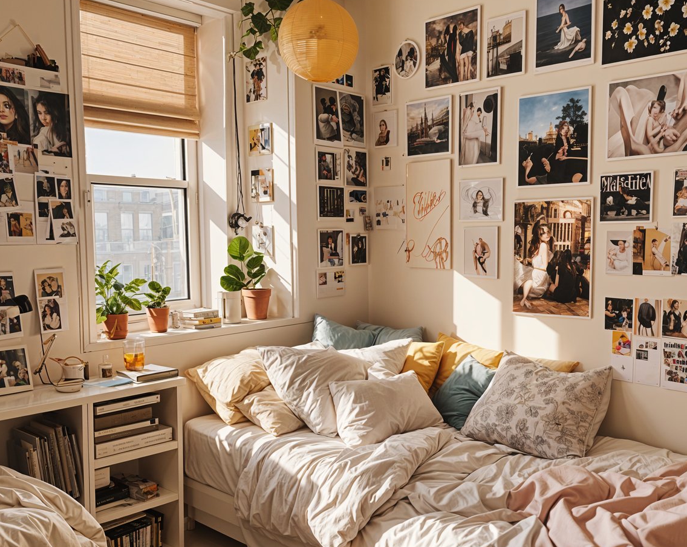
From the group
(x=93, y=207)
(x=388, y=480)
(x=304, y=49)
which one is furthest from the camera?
(x=93, y=207)

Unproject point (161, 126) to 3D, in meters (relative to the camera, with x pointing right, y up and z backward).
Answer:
(-0.95, 0.77, -3.41)

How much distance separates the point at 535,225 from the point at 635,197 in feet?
1.55

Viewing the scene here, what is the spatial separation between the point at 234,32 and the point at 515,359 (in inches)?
88.3

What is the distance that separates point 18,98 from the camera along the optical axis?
8.64 ft

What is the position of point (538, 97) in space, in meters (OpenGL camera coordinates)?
(0.90, 0.81, -2.97)

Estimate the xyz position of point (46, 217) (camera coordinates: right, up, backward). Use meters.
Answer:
(-1.24, 0.23, -2.72)

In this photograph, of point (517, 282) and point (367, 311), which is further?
point (367, 311)

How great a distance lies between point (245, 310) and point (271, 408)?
2.79 ft

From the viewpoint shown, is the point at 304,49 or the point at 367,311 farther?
the point at 367,311

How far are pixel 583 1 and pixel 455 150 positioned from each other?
895mm

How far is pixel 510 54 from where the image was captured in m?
3.07

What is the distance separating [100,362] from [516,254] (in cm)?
198

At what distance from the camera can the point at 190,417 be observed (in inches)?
124

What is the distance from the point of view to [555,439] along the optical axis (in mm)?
2555

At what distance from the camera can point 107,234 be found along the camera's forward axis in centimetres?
326

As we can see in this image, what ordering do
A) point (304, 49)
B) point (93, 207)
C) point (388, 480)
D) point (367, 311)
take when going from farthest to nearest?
point (367, 311), point (93, 207), point (304, 49), point (388, 480)

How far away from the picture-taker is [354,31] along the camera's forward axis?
2.74 m

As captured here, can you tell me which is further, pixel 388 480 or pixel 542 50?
pixel 542 50

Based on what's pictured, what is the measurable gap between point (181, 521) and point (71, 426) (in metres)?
0.67

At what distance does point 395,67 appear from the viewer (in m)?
3.57

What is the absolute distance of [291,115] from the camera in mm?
3414

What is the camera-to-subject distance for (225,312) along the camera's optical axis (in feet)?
11.2
